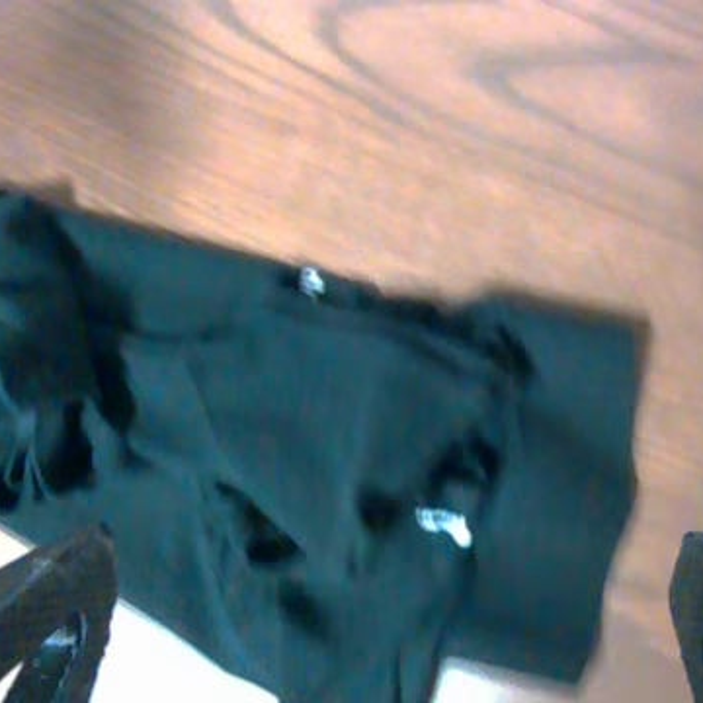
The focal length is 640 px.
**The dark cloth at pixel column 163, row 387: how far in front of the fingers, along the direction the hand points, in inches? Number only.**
9.5

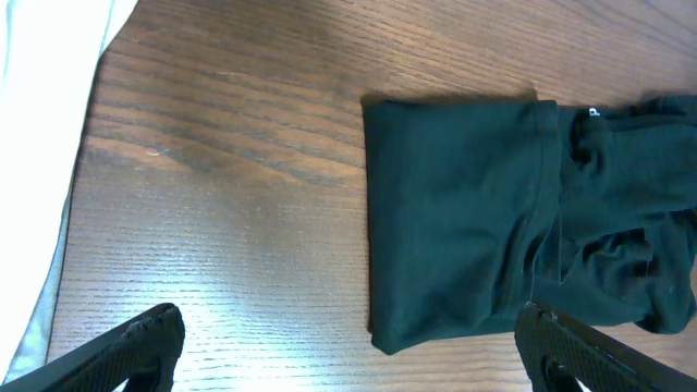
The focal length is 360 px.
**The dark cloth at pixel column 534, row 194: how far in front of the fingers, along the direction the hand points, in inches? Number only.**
8.1

